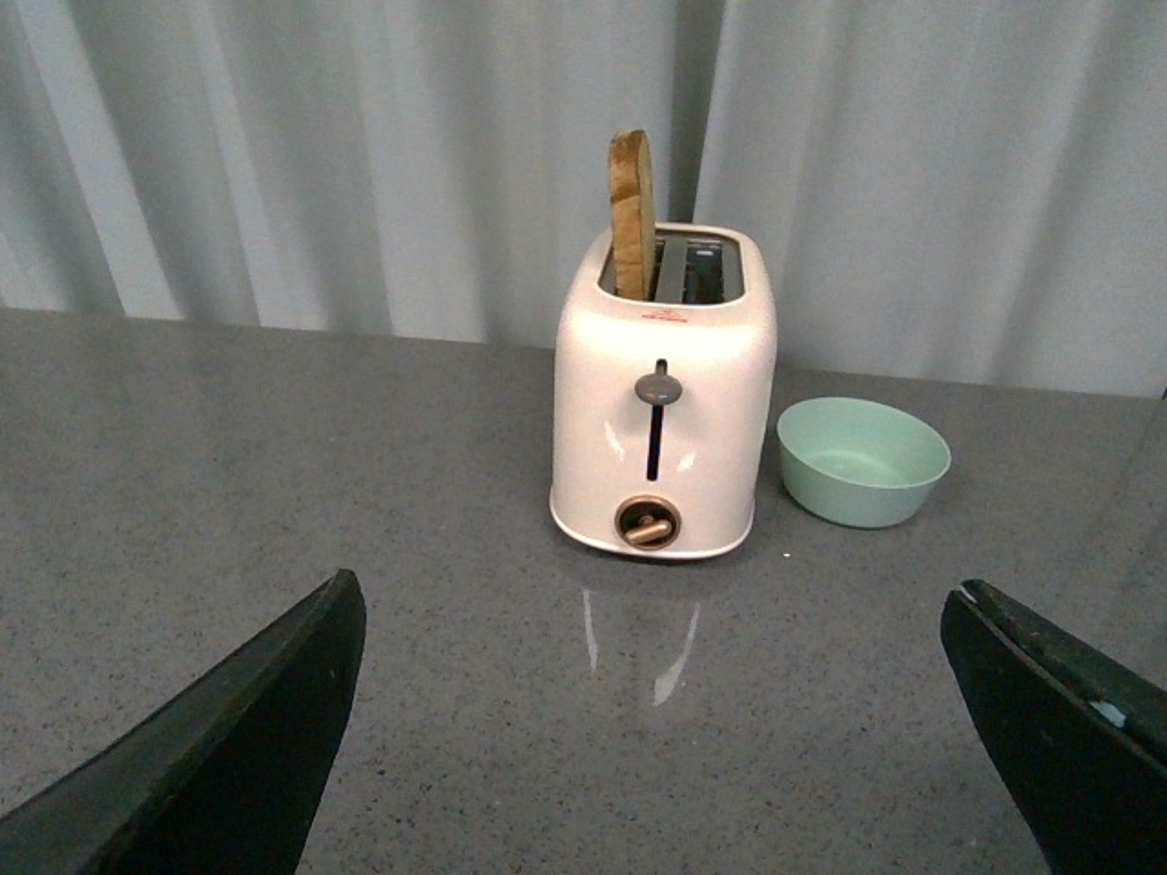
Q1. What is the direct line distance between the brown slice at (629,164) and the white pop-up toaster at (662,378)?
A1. About 13.5 cm.

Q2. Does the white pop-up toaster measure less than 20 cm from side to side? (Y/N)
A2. Y.

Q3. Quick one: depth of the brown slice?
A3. About 41.4 cm.

